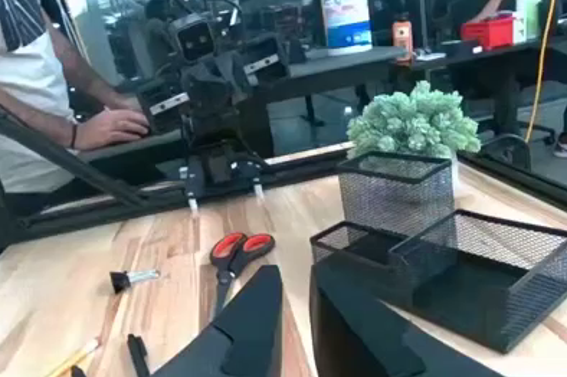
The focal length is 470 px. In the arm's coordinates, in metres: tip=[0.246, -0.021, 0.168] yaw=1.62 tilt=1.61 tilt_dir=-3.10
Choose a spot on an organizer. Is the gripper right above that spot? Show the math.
Organizer: pixel (396, 186)
Spot straight below the gripper: below the image
Offset right in the image ~ 0.102 m
Offset up in the image ~ 0.319 m
Image right, in the arm's axes = (cos(yaw), sin(yaw)) = (cos(1.62), sin(1.62)) = (-0.049, 0.999)
Image up, in the arm's axes = (-sin(yaw), cos(yaw)) = (-0.999, -0.049)
Move = offset right * image right + offset up * image up = 0.102 * (-0.049, 0.999) + 0.319 * (-0.999, -0.049) = (-0.324, 0.086) m
Target = tip + move = (0.246, -0.021) + (-0.324, 0.086) = (-0.078, 0.065) m
Distance to move = sqrt((-0.324)**2 + 0.086**2) = 0.335 m
Lined up (within 0.02 m)? 0.335 >= 0.02, so no
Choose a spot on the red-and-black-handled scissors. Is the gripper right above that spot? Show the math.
Red-and-black-handled scissors: pixel (239, 246)
Spot straight below the gripper: below the image
Offset right in the image ~ -0.066 m
Offset up in the image ~ 0.411 m
Image right, in the arm's axes = (cos(yaw), sin(yaw)) = (cos(1.62), sin(1.62)) = (-0.049, 0.999)
Image up, in the arm's axes = (-sin(yaw), cos(yaw)) = (-0.999, -0.049)
Move = offset right * image right + offset up * image up = -0.066 * (-0.049, 0.999) + 0.411 * (-0.999, -0.049) = (-0.407, -0.086) m
Target = tip + move = (0.246, -0.021) + (-0.407, -0.086) = (-0.161, -0.107) m
Distance to move = sqrt((-0.407)**2 + (-0.086)**2) = 0.416 m
Lined up (within 0.02 m)? 0.416 >= 0.02, so no
